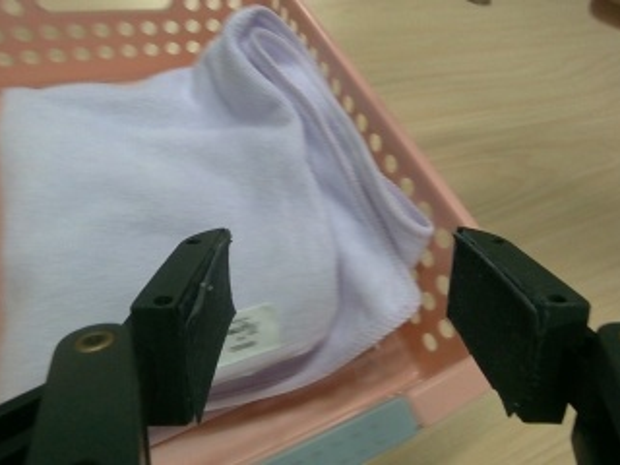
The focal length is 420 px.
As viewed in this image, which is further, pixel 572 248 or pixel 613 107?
pixel 613 107

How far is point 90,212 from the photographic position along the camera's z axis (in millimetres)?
193

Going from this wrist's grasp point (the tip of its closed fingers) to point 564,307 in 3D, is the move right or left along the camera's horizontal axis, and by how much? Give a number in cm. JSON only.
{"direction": "right", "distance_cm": 3.4}

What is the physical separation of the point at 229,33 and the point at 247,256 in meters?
0.13

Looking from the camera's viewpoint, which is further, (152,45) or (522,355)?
(152,45)

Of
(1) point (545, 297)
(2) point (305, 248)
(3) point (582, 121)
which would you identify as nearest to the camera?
(1) point (545, 297)

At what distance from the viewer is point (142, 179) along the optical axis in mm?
207

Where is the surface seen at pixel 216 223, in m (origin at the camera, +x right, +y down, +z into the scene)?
(-0.045, -0.004, 0.201)

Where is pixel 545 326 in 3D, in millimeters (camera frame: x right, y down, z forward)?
(38, 15, 69)

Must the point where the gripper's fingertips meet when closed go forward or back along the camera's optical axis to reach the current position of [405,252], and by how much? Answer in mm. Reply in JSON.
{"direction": "forward", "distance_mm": 75}

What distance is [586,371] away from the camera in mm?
67

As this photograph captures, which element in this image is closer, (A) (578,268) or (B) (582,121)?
(A) (578,268)

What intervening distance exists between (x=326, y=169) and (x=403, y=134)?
0.04 m

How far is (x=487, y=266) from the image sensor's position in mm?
85

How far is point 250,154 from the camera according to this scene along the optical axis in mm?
217

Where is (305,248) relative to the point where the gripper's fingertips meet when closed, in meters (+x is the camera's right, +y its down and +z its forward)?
(-0.009, 0.000, 0.074)

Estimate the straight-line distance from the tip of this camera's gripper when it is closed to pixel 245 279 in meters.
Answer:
0.08

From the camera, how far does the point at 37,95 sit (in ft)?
0.75

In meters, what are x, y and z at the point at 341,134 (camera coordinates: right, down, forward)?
(0.016, -0.049, 0.210)

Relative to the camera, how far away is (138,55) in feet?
0.97

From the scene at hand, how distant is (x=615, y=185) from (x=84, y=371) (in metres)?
0.42

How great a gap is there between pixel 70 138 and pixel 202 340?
187 mm

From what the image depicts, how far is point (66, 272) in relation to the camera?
0.18 meters

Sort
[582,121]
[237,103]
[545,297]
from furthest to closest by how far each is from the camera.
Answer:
[582,121] > [237,103] > [545,297]

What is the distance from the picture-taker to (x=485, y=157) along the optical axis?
1.119 feet

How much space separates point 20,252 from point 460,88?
1.218 ft

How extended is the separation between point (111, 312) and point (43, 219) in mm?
57
